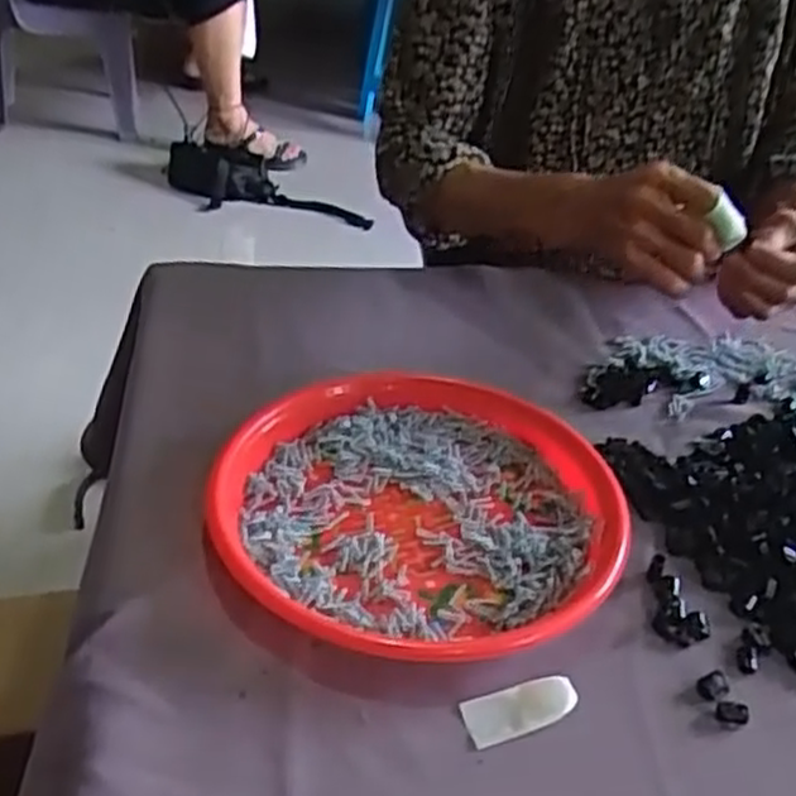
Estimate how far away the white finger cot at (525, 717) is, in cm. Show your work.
Edge pixels: (466, 728), (575, 690)
Physical size ≈ 5.7 cm
Size in pixels = sqrt((575 - 466)^2 + (728 - 690)^2) = 115 px
Focal length ≈ 920 px
Depth = focal length * physical size / size in pixels = 920 * 5.7 / 115 = 45.6 cm
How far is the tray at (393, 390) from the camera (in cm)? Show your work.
Edge pixels: (205, 516), (629, 516)
Physical size ≈ 25.5 cm
Size in pixels = 629 - 205 = 424 px
Depth = focal length * physical size / size in pixels = 920 * 25.5 / 424 = 55.3 cm
